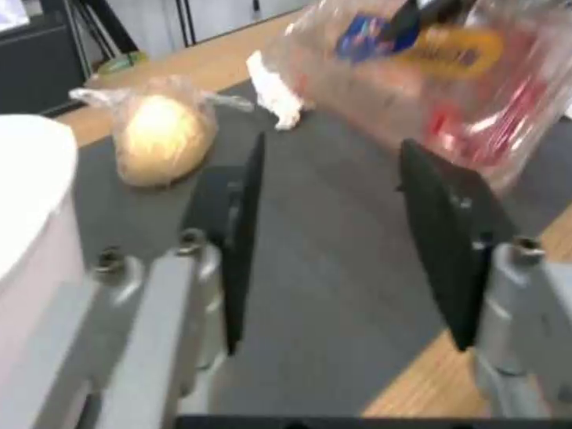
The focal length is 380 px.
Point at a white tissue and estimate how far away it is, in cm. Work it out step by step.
Pixel: (277, 98)
Edge pixels: (248, 58), (296, 124)
Span in pixels = √((296 - 248)² + (124 - 58)²) = 82 px
True span ≈ 8.9 cm
Distance from the camera = focal length × true span / span in pixels = 380 × 8.9 / 82 = 41.2 cm
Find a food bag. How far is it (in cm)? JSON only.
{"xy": [162, 118], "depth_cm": 33.9}
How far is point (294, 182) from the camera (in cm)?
33.1
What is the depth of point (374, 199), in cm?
29.8
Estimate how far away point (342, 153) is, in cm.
35.7
